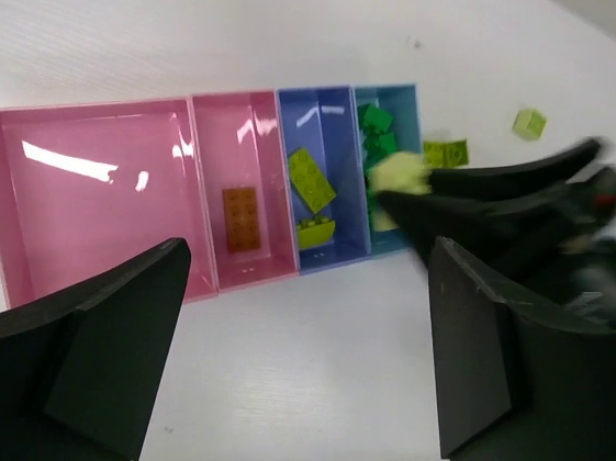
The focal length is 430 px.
Q1. How far ahead of the fingertips is the yellow-green lego at pixel (311, 183), measured along the gripper's pointing direction?
A: 34 centimetres
B: 21 centimetres
A1. B

Q2. Hey, is the darker blue bin at pixel (317, 115) within 50 centimetres of your fingertips right now?
A: Yes
B: No
A2. A

Q3. to reach the adjoining pink bin at pixel (91, 183) do the jaws go right?
A: Yes
B: No
A3. B

Q4. how much further forward from fingertips to the adjoining pink bin at pixel (91, 183)
A: 10 centimetres
B: 6 centimetres
C: 17 centimetres
A4. C

